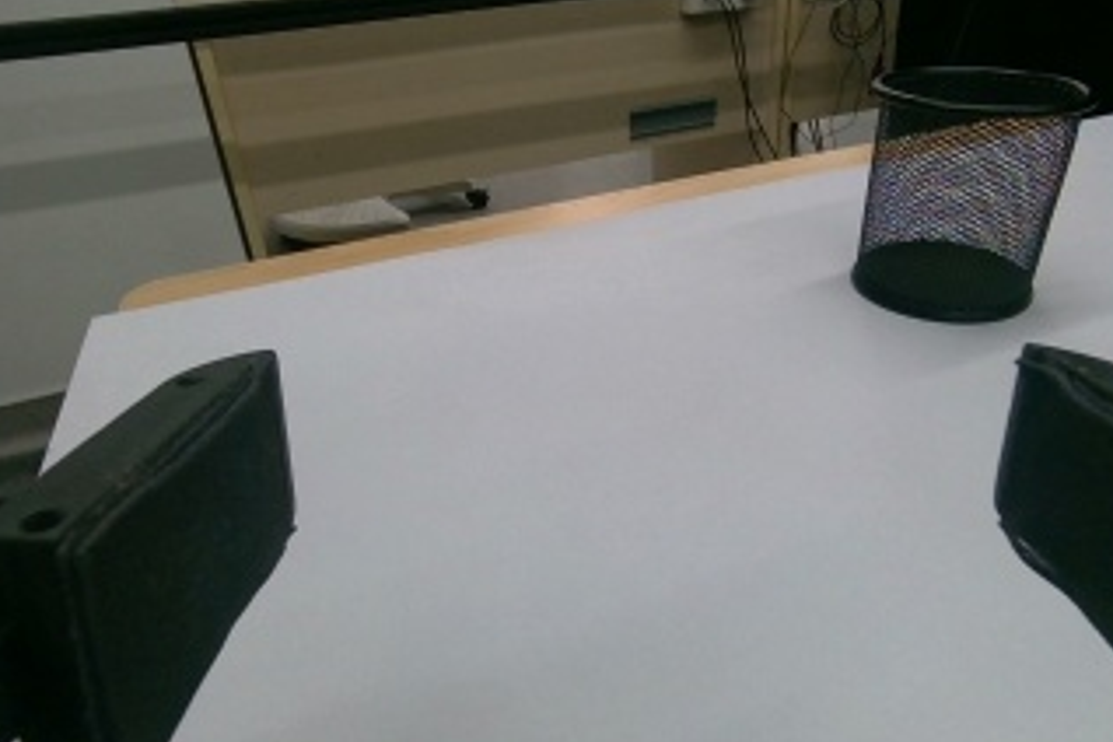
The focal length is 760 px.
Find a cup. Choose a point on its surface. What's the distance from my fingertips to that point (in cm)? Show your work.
Where the fingertips would meet: pixel (629, 383), depth ≈ 11.4 cm
Cup: pixel (978, 124), depth ≈ 30.4 cm
Forward = object depth − fingertip depth = 30.4 − 11.4 = 19.0 cm
Right of the fingertips ≈ 15.7 cm
Down from the fingertips ≈ -9.1 cm
Total distance = √(forward² + right² + down²) = √(19.0² + 15.7² + (-9.1)²) = 26.3 cm
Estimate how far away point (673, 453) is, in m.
0.28
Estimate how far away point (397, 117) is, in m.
1.43
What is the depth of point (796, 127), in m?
1.77
